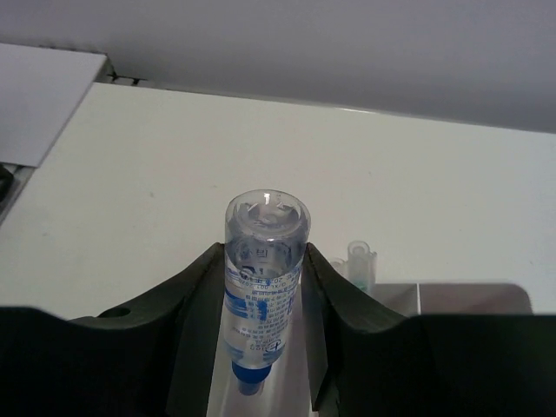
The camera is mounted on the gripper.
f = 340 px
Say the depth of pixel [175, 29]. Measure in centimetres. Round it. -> 42 centimetres
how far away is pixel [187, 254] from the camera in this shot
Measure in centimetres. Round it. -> 32 centimetres
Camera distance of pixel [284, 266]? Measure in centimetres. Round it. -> 13 centimetres
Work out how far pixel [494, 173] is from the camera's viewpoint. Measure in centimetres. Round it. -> 37 centimetres
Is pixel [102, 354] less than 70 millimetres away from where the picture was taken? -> yes
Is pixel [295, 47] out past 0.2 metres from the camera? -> yes
